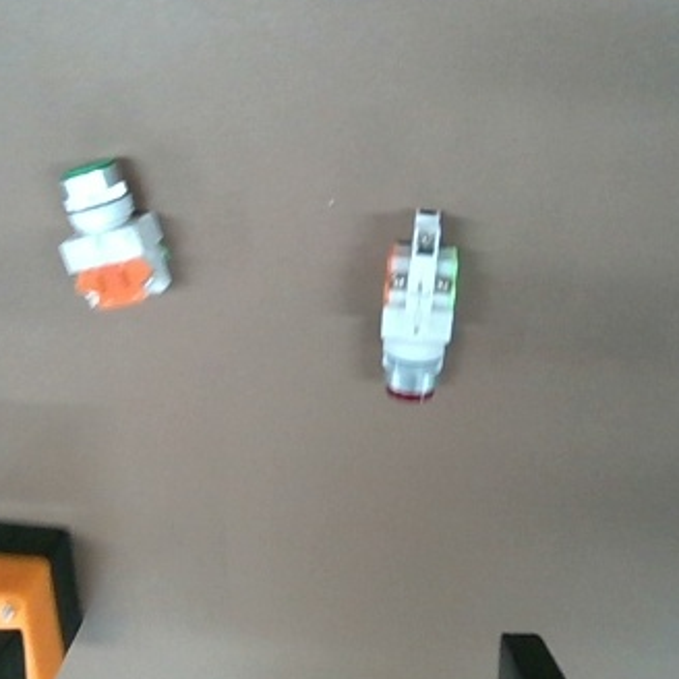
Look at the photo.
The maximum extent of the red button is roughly 3.4 inches.
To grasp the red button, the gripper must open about 1.2 inches.
